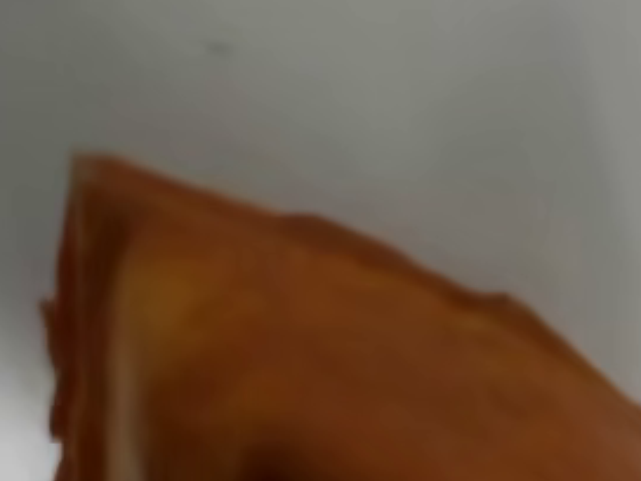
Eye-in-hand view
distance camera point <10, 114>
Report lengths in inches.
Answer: I'd say 4.9 inches.
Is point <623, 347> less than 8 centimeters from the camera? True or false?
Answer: False
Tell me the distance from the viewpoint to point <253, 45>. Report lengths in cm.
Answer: 12.3 centimeters.
